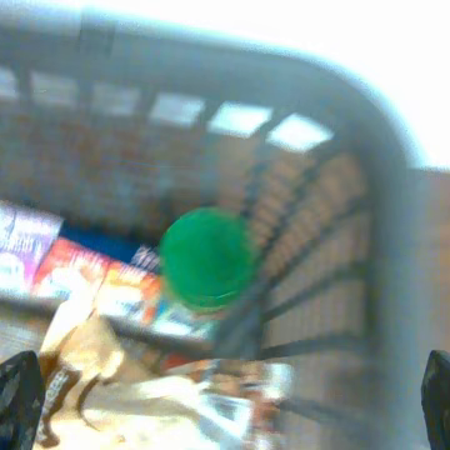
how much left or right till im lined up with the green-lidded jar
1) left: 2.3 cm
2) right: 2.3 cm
1) left: 2.3 cm
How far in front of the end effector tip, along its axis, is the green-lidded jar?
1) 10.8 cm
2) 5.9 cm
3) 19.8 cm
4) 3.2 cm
3) 19.8 cm
